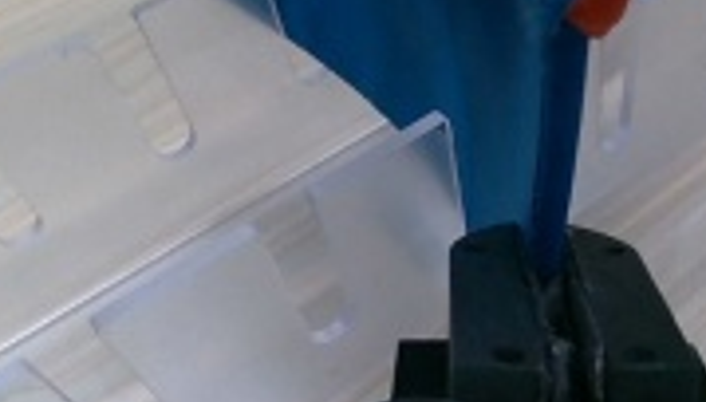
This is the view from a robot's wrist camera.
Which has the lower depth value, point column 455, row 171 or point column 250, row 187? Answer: Closer: point column 455, row 171
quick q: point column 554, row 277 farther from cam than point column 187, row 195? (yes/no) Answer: No.
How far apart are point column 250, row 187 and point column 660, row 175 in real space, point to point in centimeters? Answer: approx 10.9 centimeters
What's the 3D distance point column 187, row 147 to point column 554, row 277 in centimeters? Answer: Best guess: 12.5 centimeters.
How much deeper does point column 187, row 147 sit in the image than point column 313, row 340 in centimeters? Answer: Close to 4.3 centimeters.
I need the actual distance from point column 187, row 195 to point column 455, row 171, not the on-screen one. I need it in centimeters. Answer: That's roughly 8.3 centimeters.
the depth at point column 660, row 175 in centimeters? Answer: 22.2 centimeters, roughly.
